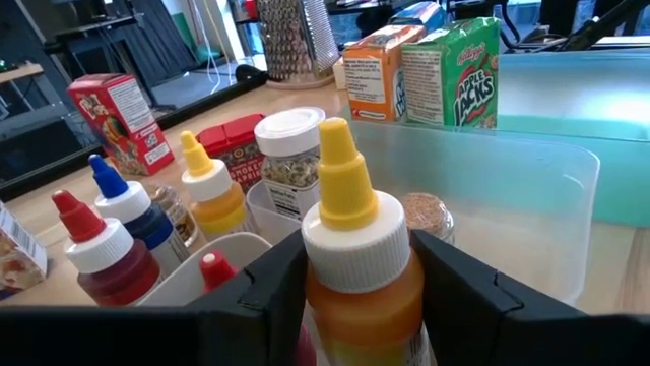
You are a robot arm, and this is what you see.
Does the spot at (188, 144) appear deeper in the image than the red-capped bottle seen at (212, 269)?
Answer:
yes
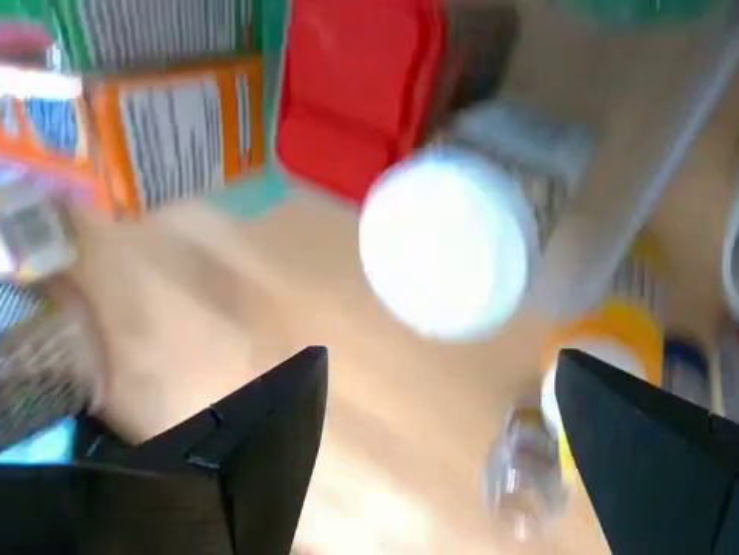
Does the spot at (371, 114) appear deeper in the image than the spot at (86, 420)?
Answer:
no
